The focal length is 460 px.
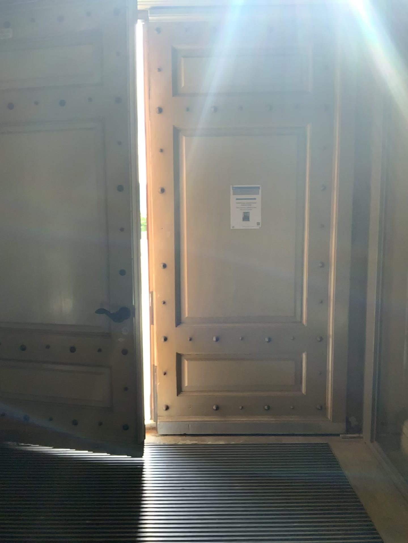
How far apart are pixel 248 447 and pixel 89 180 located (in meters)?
2.05

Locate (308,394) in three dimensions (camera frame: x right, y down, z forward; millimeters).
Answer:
(751, 924, 3254)

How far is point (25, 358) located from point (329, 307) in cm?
212

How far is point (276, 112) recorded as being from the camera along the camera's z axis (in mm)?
3041

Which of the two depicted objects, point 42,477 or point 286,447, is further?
point 286,447

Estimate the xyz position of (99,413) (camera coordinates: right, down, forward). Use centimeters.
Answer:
(-69, 99, 302)

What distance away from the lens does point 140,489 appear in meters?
2.61

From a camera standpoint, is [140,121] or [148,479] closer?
[148,479]

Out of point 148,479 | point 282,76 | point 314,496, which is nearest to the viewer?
point 314,496

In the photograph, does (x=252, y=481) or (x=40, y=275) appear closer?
(x=252, y=481)

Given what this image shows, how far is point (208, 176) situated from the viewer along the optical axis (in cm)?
310

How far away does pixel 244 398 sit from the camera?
3264 mm

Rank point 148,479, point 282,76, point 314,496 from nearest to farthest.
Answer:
point 314,496
point 148,479
point 282,76

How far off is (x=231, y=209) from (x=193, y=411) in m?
1.47

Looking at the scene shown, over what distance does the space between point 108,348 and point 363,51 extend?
2536mm

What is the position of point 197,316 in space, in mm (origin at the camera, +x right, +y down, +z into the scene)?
(-39, 358, 3219)

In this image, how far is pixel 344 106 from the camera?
9.84ft

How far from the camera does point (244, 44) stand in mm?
3000

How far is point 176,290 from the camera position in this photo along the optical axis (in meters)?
3.20

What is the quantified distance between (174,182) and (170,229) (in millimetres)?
321

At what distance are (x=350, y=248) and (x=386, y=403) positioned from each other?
1.08m

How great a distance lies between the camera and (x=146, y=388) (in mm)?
3355

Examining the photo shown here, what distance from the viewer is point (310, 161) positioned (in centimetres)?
307
